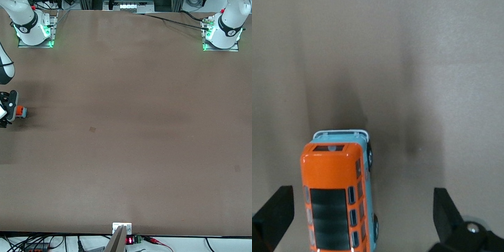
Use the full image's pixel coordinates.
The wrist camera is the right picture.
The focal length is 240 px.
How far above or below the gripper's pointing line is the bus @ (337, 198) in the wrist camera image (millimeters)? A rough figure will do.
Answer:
down 3
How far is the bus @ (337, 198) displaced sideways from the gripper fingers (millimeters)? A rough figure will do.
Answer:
left 19
